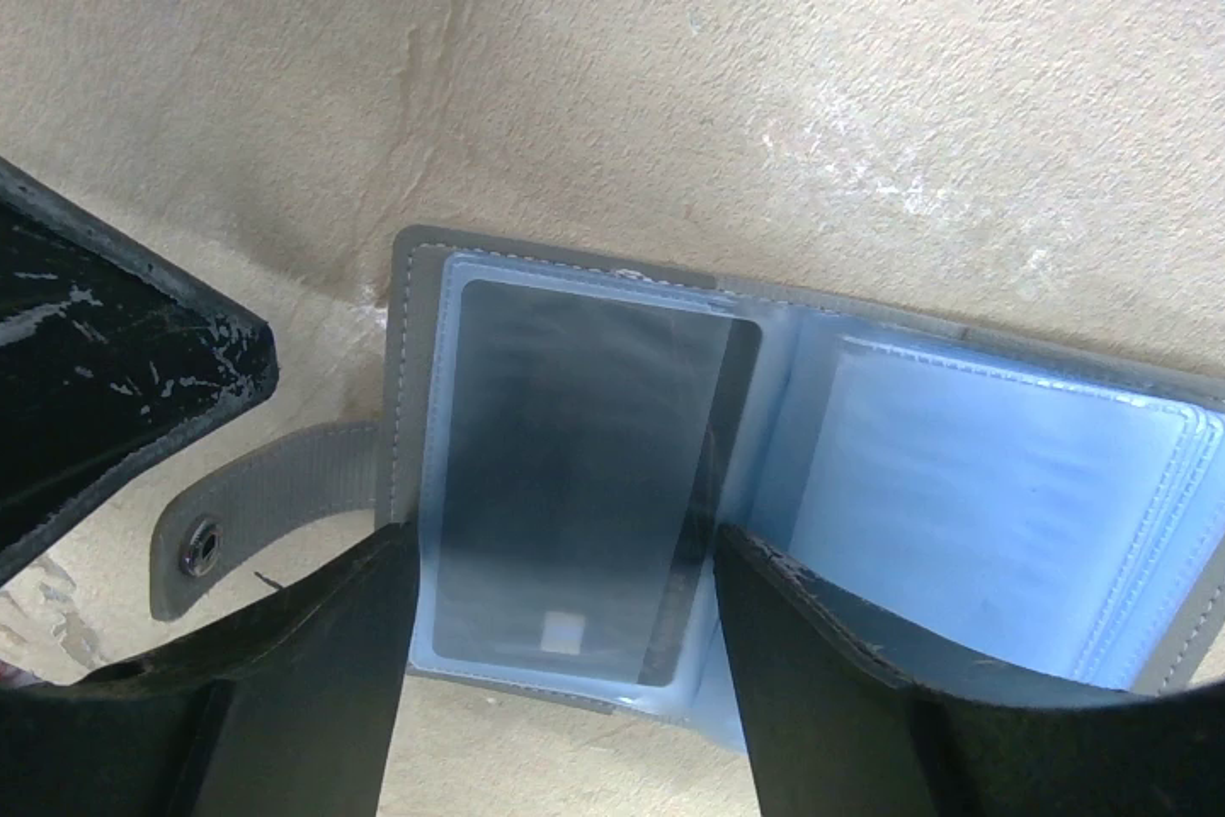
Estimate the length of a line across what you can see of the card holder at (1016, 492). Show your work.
Physical size ≈ 16.3 cm
Edge pixels: (385, 454), (1223, 596)
Size in the image = √((1223 − 385)² + (596 − 454)²) = 850 px
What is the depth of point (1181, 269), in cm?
12.5
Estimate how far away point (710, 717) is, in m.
0.164
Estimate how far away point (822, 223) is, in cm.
12.8
